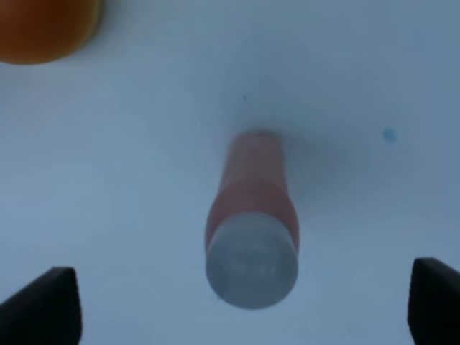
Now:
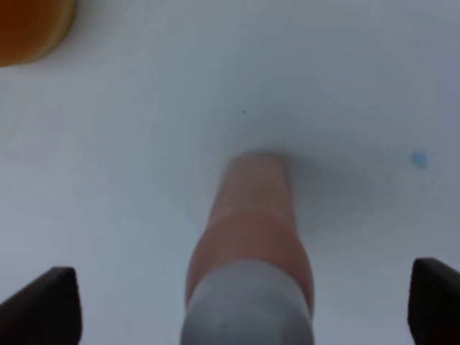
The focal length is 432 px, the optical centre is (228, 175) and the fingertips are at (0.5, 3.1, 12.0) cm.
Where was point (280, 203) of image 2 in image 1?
[274, 171]
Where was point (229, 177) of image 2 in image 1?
[233, 152]
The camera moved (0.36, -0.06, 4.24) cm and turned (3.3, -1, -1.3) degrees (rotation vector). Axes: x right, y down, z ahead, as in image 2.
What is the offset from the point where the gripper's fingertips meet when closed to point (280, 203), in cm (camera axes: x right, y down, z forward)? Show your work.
In image 1: (274, 171)
Lens distortion: small
With the camera's turn undone = (274, 171) rotated by (-3.3, 1, 1.3) degrees = (281, 197)
Parallax in y = 197 - 203 = -6 px, too small to triangulate
Depth by eye ≈ 13.5 cm
Right of the camera = (x - centre x) * depth / focal length = (280 - 228) * 13.5 / 432 = 1.6 cm
Down from the camera = (y - centre y) * depth / focal length = (203 - 175) * 13.5 / 432 = 0.9 cm
Offset = (right, down, depth) - fingertips = (1.6, 0.9, 13.5) - (0.5, 3.1, 12.0) = (1.1, -2.2, 1.5) cm
Between the fingers? no
